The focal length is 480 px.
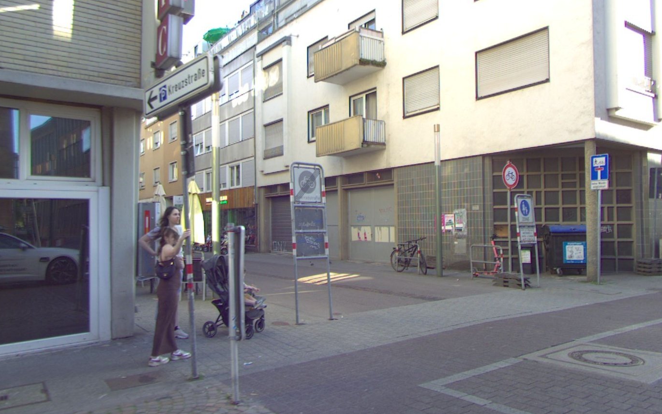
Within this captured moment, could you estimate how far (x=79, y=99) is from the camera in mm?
6078

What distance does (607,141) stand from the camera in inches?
554

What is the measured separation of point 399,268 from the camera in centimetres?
1640

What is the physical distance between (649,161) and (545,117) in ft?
13.8

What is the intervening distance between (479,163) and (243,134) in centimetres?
1659

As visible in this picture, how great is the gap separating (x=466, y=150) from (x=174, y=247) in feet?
41.2

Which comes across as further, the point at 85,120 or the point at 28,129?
the point at 85,120

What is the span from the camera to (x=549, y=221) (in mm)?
14659

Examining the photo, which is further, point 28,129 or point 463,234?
point 463,234

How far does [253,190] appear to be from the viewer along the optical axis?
90.1ft

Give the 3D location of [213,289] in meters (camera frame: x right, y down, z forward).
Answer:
(-1.69, 1.14, 6.72)

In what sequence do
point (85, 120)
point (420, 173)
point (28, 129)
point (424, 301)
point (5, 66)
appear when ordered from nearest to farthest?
point (5, 66) → point (28, 129) → point (85, 120) → point (424, 301) → point (420, 173)

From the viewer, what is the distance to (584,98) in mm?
13079

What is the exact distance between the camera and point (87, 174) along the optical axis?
246 inches

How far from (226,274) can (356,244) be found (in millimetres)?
16928

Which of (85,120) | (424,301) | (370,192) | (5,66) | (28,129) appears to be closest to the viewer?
(5,66)

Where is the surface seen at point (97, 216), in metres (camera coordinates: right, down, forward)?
(-3.17, 0.13, 6.23)

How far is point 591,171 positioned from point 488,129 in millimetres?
3368

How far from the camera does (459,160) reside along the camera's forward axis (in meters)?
16.3

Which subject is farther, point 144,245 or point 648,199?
point 648,199

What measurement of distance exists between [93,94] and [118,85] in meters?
0.34

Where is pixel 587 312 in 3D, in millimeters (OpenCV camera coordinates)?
(4257, 1689, 8324)

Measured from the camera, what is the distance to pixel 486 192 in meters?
15.7
